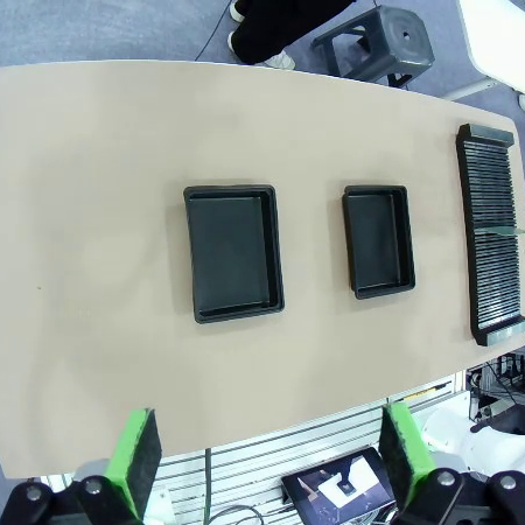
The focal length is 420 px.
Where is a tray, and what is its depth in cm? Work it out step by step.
Location: (237, 277)
Edges: (229, 187), (239, 317)
Span in the image = sqrt((239 - 229)^2 + (317 - 187)^2) = 130 px
Actual span: about 18.8 cm
Depth = focal length * actual span / span in the image = 420 * 18.8 / 130 = 60.7 cm
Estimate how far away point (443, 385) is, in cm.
102.0
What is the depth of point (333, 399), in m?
0.715
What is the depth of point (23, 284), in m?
0.500
